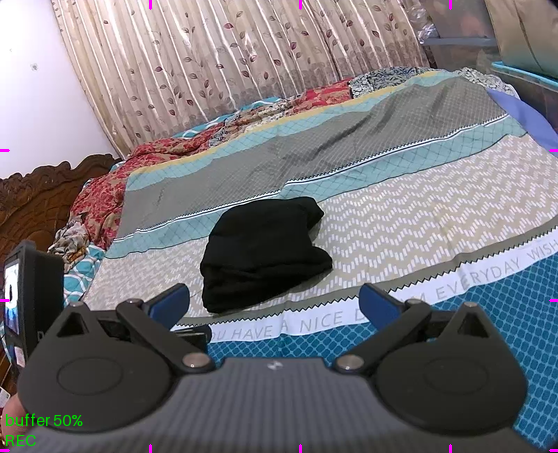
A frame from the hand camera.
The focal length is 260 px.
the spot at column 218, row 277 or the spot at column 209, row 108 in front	the spot at column 218, row 277
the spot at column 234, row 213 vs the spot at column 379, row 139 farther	the spot at column 379, row 139
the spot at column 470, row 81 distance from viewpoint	48.7 centimetres
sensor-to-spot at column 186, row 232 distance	71.3 centimetres
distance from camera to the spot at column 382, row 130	57.8 centimetres
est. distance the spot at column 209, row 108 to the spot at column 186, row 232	90.4 centimetres
